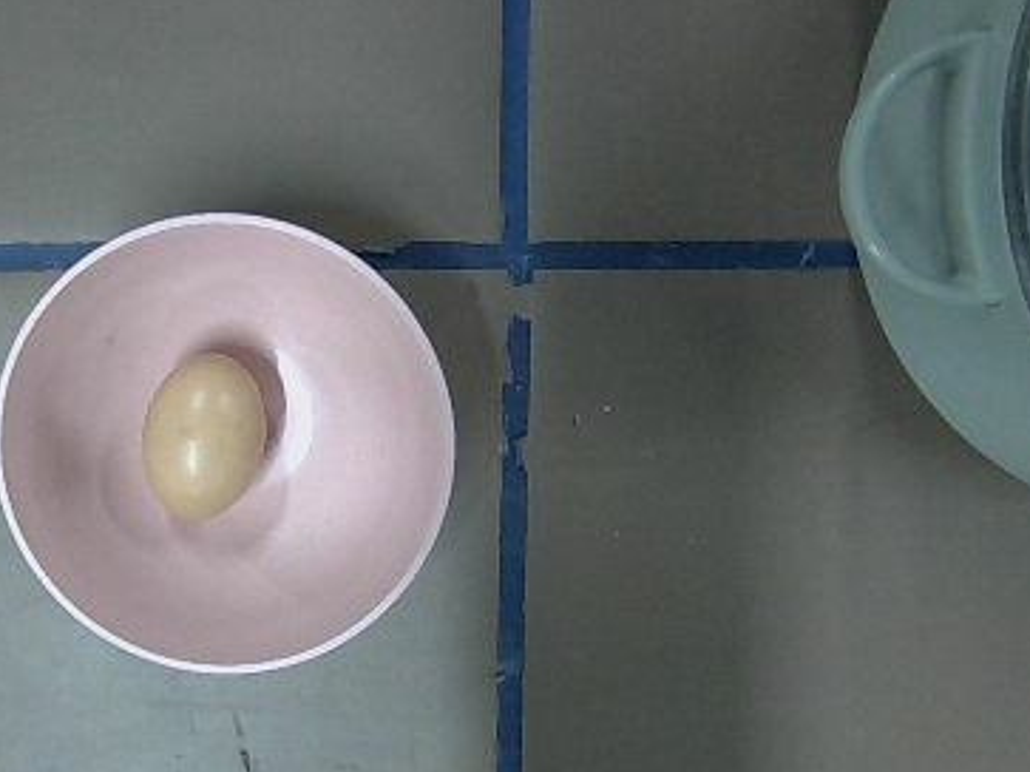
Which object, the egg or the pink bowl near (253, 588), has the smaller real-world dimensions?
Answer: the egg
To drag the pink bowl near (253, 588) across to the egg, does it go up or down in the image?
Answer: up
